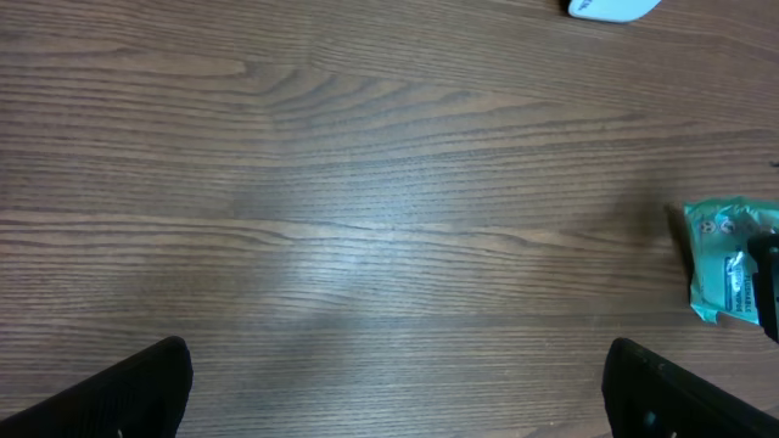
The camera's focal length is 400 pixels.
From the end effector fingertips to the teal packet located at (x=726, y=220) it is thirty-five centimetres.
